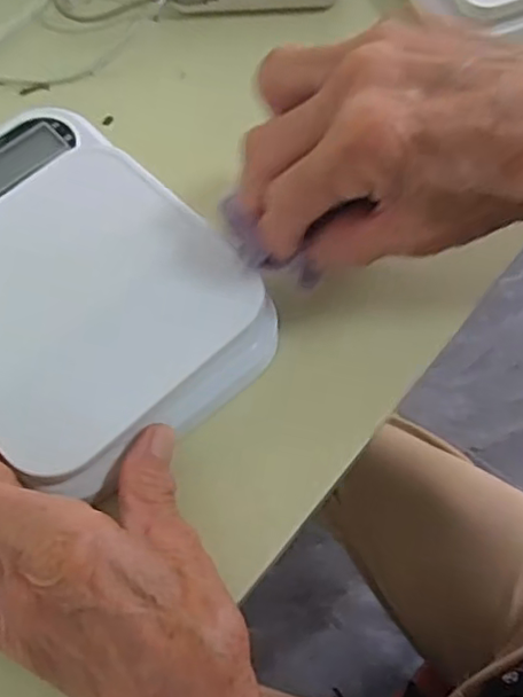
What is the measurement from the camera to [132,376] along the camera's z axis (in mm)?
300

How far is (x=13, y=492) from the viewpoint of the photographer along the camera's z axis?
235mm

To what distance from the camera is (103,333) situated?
1.005 ft

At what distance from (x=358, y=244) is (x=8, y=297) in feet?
0.504

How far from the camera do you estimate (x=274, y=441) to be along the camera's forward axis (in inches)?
12.46

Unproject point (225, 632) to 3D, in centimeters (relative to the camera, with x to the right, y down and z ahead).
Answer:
(-1.3, 9.9, 22.6)

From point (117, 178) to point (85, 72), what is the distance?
0.119 m

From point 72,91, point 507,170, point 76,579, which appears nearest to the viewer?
point 76,579

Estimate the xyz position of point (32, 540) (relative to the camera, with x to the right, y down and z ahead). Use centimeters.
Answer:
(-7.8, 6.5, 22.3)

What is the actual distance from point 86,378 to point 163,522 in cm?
7.8

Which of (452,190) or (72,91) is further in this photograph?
(72,91)

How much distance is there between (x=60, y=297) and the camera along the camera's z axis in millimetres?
308

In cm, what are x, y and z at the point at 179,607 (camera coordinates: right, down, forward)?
(-2.9, 9.0, 22.8)

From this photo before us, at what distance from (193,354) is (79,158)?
0.385 ft

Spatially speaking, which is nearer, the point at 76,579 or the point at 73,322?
the point at 76,579

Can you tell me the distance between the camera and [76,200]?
32.9 cm

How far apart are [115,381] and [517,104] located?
7.30 inches

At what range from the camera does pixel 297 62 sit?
0.908ft

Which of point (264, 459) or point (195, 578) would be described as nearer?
point (195, 578)

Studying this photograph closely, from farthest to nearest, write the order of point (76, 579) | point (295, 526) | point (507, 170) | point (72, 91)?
point (72, 91), point (295, 526), point (507, 170), point (76, 579)

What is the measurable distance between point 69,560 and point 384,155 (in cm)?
17.0

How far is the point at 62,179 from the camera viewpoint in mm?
336

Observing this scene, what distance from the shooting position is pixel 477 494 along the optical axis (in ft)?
1.864
